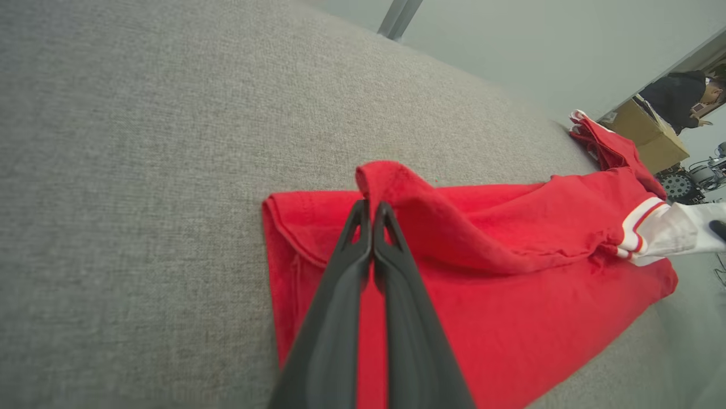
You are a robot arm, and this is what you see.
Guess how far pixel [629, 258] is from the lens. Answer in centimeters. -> 24.2
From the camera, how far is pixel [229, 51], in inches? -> 7.1
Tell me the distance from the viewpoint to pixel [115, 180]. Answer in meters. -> 0.112
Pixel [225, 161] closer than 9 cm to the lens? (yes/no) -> No.
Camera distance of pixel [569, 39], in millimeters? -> 733
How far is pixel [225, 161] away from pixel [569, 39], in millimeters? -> 965
